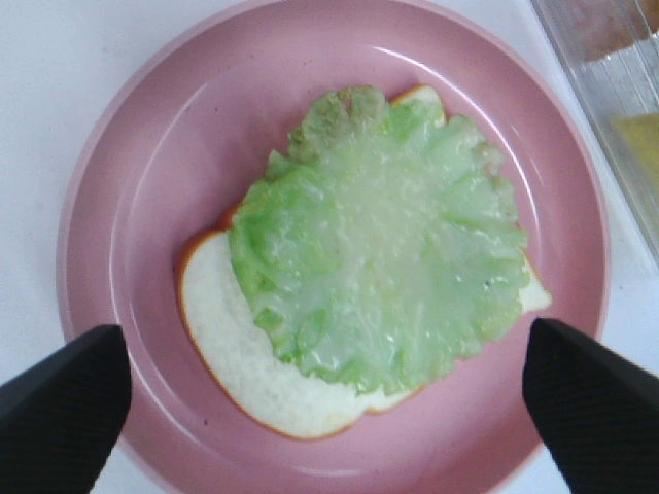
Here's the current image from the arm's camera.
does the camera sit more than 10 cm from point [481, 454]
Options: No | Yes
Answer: Yes
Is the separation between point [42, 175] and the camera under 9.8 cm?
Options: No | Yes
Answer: No
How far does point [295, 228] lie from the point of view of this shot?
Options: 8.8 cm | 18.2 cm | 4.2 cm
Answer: 18.2 cm
